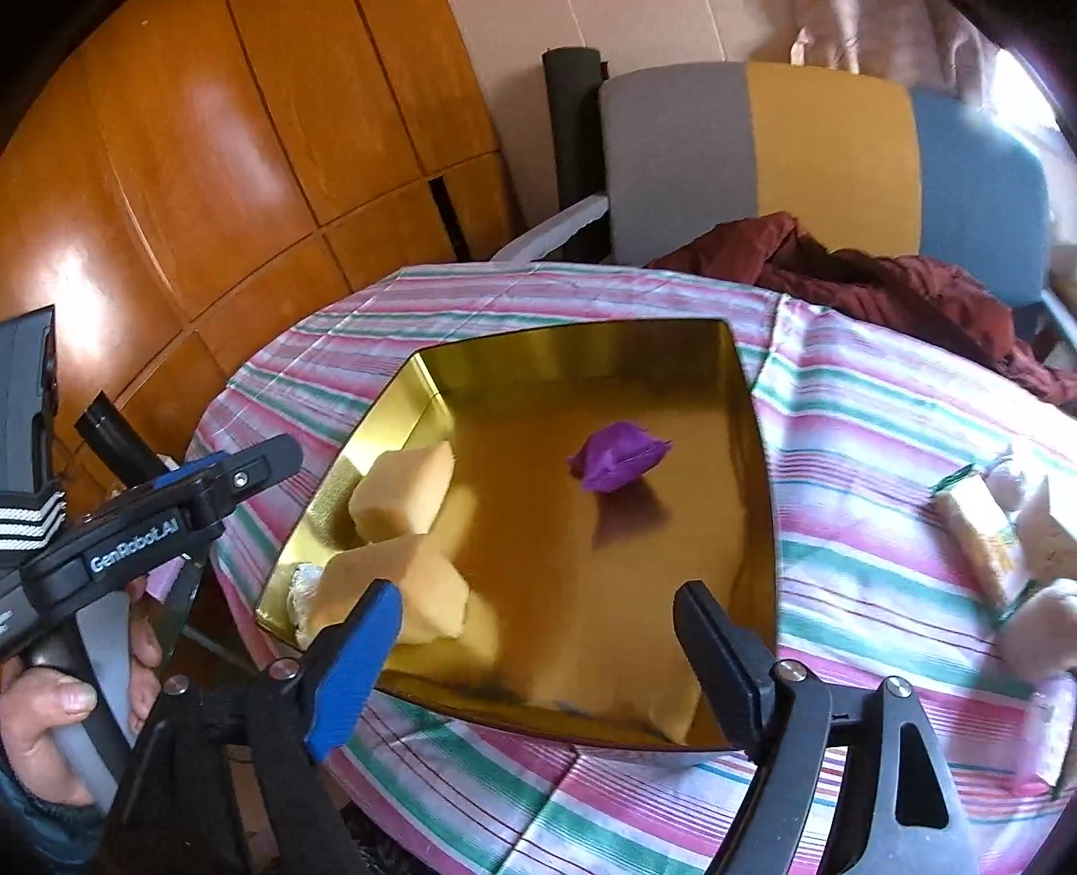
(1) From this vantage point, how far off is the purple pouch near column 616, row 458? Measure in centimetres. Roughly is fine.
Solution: 23 cm
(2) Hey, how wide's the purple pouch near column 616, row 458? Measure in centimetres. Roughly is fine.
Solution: 5 cm
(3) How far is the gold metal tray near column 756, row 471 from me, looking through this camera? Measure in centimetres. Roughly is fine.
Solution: 20 cm
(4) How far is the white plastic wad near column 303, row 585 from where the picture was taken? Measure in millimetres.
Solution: 225 mm
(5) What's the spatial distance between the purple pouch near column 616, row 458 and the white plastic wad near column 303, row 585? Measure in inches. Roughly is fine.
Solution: 8 in
